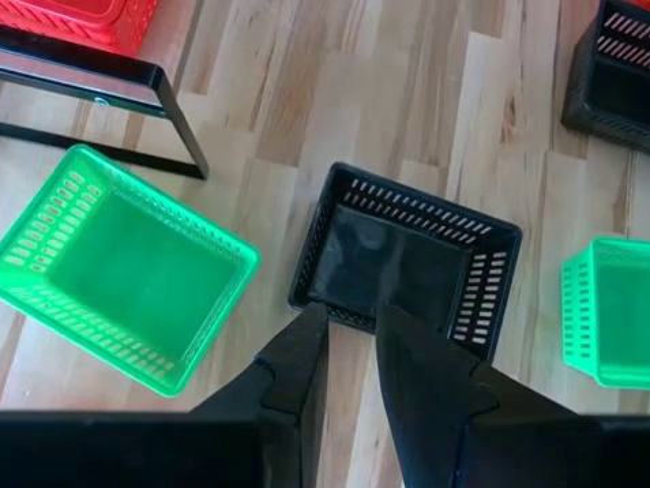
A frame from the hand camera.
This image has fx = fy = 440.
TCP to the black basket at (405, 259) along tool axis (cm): 25.7
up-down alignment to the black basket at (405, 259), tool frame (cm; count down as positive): 8.2
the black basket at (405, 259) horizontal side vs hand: right
